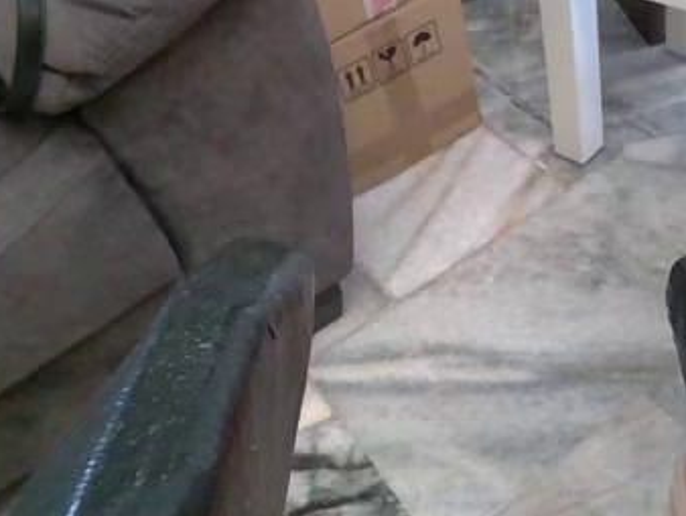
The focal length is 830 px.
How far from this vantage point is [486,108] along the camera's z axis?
1.153 m

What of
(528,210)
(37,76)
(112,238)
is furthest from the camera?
(528,210)

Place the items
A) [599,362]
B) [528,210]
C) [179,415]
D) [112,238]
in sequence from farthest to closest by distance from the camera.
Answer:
[528,210] → [599,362] → [112,238] → [179,415]

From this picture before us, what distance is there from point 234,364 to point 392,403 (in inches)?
32.84

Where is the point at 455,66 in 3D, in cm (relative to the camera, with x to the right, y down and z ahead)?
(14.6, -25.0, 105.5)

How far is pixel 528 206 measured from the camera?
39.84 inches

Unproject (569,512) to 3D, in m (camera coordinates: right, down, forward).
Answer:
(0.211, 0.237, 0.759)

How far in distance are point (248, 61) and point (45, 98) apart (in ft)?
0.535

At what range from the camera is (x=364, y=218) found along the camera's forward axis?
3.526 feet

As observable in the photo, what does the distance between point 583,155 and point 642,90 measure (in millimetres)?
165

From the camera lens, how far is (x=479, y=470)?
2.666 ft

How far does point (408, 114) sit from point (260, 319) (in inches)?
39.60

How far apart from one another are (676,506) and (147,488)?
0.668m

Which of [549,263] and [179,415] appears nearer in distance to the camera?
[179,415]

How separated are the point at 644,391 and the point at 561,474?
123mm

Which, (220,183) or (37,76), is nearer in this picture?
(37,76)

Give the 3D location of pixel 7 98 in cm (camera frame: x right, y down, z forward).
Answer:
(-24.4, -11.7, 62.9)

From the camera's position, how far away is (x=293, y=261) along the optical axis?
0.303 ft

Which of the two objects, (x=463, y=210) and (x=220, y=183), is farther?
(x=463, y=210)

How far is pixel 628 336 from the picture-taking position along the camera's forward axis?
85.7 cm

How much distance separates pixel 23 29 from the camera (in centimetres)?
59.1

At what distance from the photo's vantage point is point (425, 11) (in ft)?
3.249

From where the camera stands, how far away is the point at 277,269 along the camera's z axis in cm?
8.8
